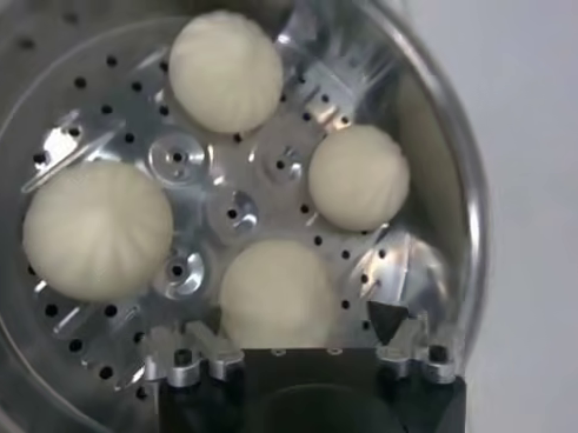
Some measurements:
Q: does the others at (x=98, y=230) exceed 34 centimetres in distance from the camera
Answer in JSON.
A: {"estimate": false}
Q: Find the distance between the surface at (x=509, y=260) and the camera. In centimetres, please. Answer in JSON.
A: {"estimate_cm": 40.5}
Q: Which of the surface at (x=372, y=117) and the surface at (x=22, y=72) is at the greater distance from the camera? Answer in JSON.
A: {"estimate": "surface at (x=372, y=117)"}
